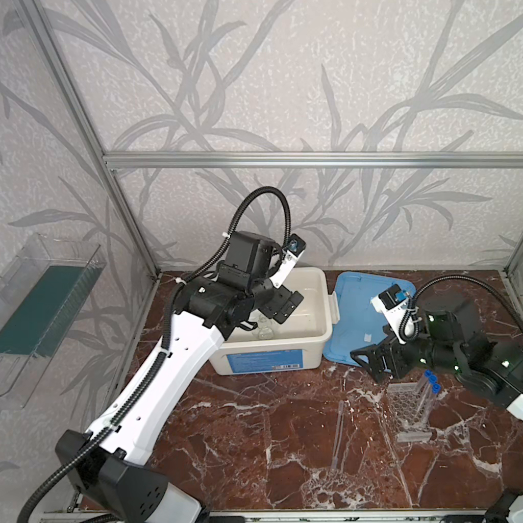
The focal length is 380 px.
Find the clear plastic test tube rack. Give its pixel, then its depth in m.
(413, 420), 0.894 m
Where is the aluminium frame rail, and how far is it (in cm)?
(111, 160), 95.5 cm
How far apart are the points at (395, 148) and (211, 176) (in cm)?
49.5
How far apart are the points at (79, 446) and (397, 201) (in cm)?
95.9
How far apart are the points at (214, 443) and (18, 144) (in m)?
0.732
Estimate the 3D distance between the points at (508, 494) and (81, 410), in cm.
95.3
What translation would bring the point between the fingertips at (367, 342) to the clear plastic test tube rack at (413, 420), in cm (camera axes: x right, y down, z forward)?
13.3, 20.5, 18.1
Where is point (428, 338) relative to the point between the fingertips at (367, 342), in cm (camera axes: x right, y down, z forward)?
8.1, -1.9, -11.5
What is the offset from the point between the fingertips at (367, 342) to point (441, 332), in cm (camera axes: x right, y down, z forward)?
8.1, -3.3, -17.7
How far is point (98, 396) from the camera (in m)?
0.977
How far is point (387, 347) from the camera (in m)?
0.609
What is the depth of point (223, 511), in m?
0.790
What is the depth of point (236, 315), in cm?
51.2
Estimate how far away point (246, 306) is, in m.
0.534
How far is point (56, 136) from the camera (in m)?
0.824
